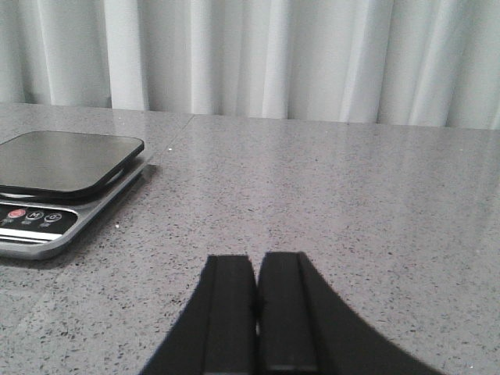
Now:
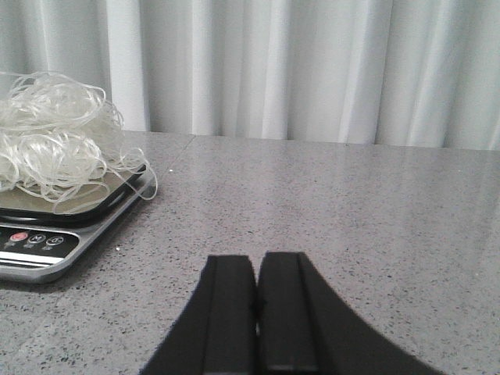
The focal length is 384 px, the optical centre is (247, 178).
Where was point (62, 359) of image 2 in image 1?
[61, 334]
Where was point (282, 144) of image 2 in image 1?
[282, 123]
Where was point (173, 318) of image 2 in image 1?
[172, 294]
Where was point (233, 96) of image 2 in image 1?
[232, 74]
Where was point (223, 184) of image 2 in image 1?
[223, 163]
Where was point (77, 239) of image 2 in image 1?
[76, 216]
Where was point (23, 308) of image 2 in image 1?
[22, 284]
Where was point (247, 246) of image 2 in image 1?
[247, 224]
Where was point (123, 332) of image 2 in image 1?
[123, 307]
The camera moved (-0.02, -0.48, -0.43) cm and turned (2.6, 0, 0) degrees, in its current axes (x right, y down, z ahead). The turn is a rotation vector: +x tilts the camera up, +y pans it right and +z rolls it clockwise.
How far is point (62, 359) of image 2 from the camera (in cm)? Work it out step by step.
Match in image 1: (61, 334)
Lens distortion: small
Corrected for the turn = (61, 334) rotated by (-2.6, 0, 0) degrees = (57, 355)
Disparity in x = 57 − 62 = -5 px, too small to triangulate
Depth by eye ≈ 21.8 cm
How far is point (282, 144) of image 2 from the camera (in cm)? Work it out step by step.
Match in image 1: (282, 123)
Lens distortion: small
Corrected for the turn = (282, 123) rotated by (-2.6, 0, 0) degrees = (282, 141)
Disparity in y = 141 − 144 = -3 px, too small to triangulate
Depth by eye ≈ 67.3 cm
